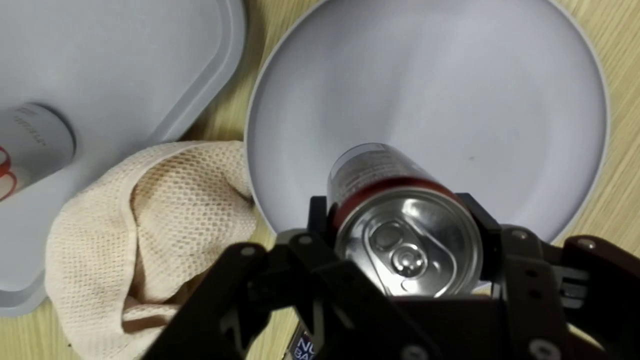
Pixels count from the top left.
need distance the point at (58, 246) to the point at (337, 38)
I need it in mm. 283 millimeters
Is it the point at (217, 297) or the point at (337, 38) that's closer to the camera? the point at (217, 297)
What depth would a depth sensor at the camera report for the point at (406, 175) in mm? 140 millimeters
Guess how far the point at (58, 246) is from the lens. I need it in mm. 306 millimeters
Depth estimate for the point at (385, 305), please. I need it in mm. 81 millimeters
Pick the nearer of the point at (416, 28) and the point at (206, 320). the point at (206, 320)
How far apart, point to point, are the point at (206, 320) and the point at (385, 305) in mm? 42 millimeters
